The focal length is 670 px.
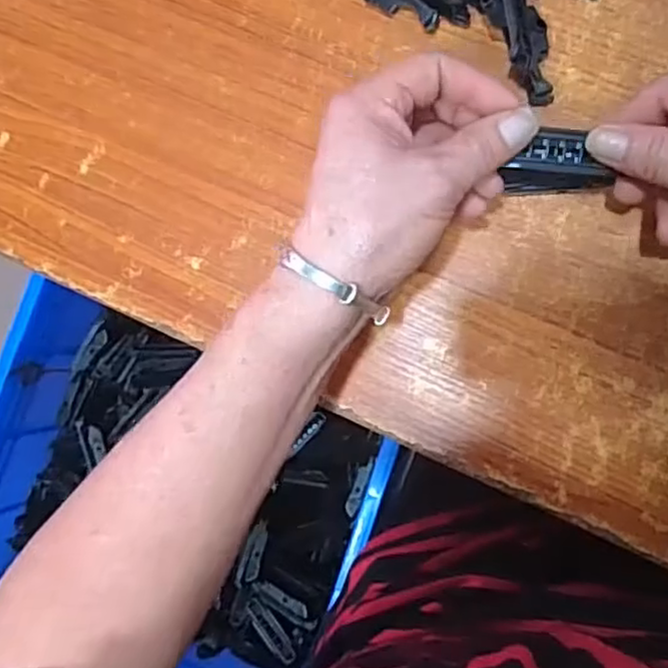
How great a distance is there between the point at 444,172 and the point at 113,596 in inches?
8.20

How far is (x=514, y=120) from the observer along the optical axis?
27.8 cm

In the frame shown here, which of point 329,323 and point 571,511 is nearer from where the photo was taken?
point 329,323

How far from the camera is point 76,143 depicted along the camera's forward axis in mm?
406

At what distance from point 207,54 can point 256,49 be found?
1.17 inches

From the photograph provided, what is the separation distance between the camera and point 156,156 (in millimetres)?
395

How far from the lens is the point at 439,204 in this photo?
26.5cm

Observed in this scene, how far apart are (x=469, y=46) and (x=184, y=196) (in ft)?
0.608

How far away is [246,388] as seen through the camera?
27.3 centimetres

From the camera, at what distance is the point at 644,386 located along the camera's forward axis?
33.6cm

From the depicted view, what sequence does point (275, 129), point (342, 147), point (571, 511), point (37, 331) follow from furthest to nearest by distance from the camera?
point (37, 331), point (275, 129), point (571, 511), point (342, 147)

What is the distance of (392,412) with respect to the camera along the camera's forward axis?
0.363 meters

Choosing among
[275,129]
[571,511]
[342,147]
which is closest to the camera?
[342,147]

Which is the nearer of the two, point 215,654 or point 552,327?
point 552,327

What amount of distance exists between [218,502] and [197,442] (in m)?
0.027

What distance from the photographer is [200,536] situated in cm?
28.5

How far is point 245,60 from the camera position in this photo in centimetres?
38.5

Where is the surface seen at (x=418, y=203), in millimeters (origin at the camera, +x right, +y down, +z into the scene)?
(34, -53, 261)

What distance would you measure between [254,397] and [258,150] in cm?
16.8

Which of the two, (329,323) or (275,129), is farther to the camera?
(275,129)

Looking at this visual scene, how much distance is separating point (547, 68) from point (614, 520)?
24.3cm

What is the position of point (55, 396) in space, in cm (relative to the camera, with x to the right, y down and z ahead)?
(-31.4, 6.6, 81.2)

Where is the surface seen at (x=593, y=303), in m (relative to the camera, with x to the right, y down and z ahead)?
(0.138, -0.016, 0.342)
